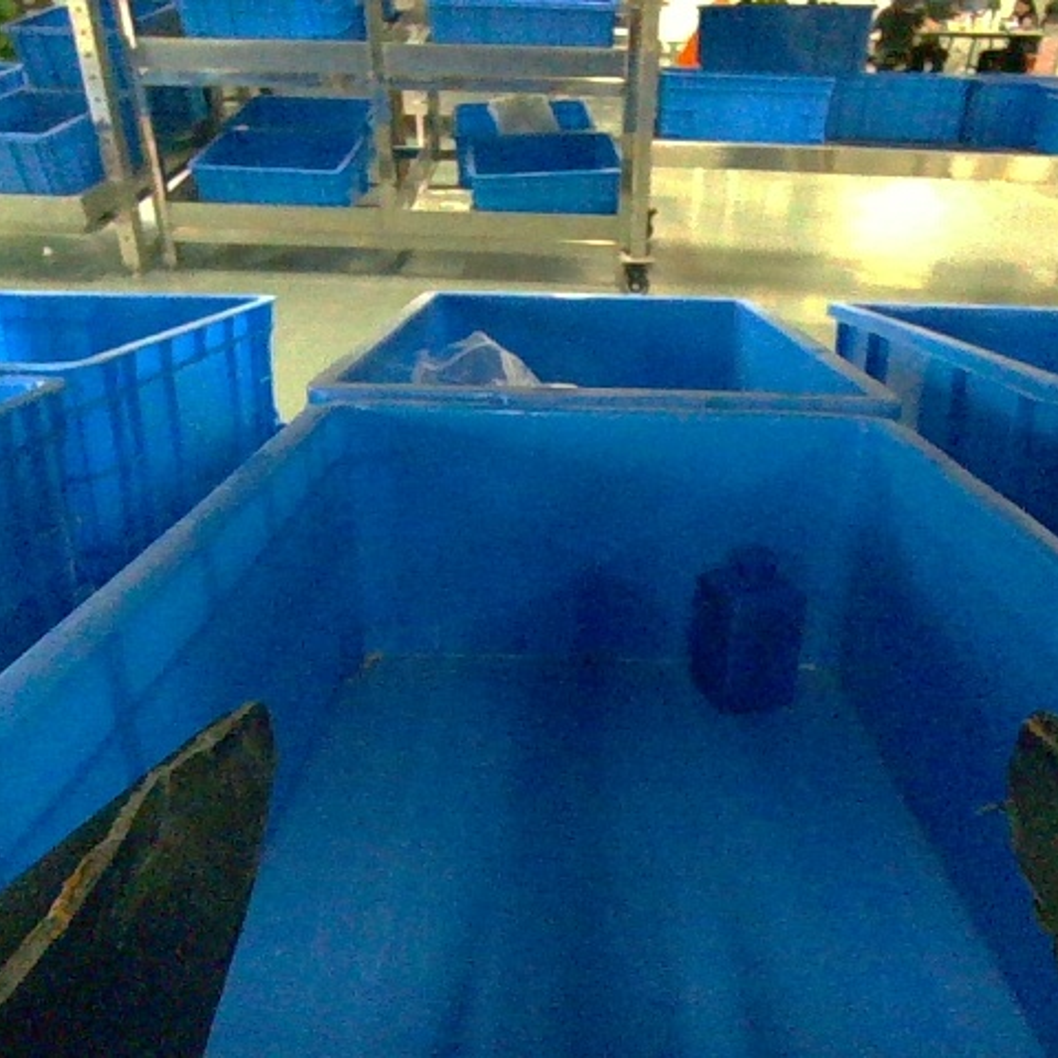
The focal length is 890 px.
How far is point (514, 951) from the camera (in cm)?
35.7
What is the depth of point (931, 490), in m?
0.41
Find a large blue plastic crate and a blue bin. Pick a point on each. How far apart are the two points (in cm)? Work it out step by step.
Large blue plastic crate: at (990, 380), depth ≈ 60.2 cm
Blue bin: at (706, 342), depth ≈ 94.2 cm
Offset in the image plane ≈ 17.3 cm
Depth offset = 94.2 - 60.2 = 34.0 cm
Total distance = √(offset in the image plane² + depth offset²) = √(17.3² + 34.0²) = 38.1 cm
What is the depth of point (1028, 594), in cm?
32.7
